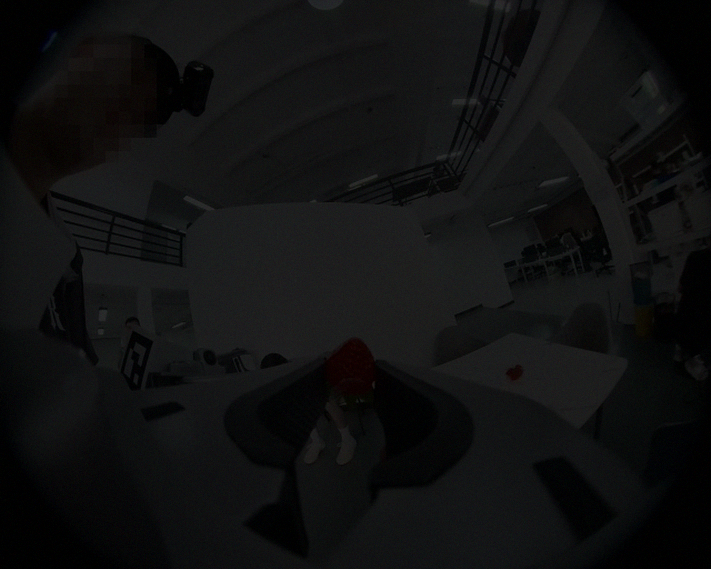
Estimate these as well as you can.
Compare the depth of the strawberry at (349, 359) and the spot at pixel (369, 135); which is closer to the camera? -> the strawberry at (349, 359)
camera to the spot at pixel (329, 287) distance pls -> 1.83 m
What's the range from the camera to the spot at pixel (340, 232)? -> 1.86 m
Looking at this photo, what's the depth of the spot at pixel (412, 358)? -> 1.61 m
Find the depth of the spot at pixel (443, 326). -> 1.59 m
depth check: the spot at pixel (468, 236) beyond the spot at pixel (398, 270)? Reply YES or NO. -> YES
